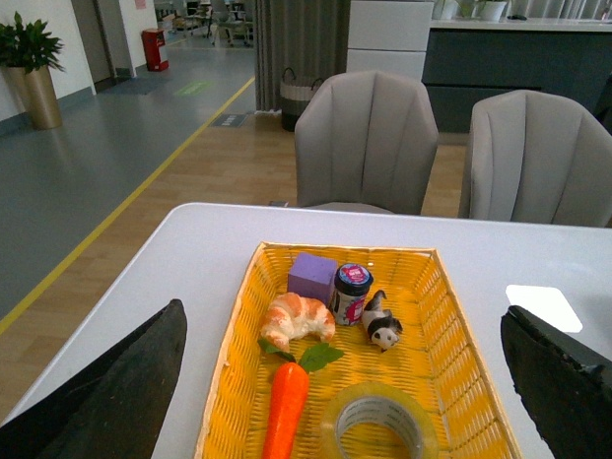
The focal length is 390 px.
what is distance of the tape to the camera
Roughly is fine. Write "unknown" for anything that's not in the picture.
42 cm

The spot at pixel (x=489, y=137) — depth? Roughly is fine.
105 cm

